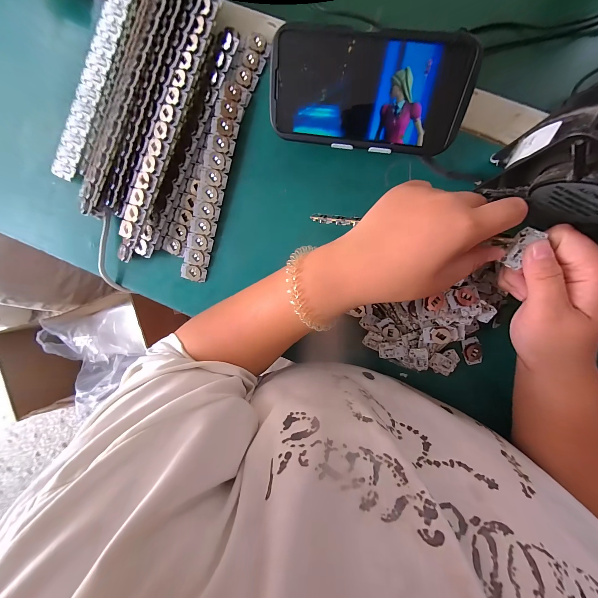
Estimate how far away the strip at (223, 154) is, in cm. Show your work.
Edge pixels: (253, 35), (185, 279)
Physical span: about 28.3 cm
Span in the image = sqrt((253 - 185)^2 + (279 - 35)^2) = 253 px
Focal length: about 260 px
Distance = focal length * physical span / span in the image = 260 * 28.3 / 253 = 29.1 cm
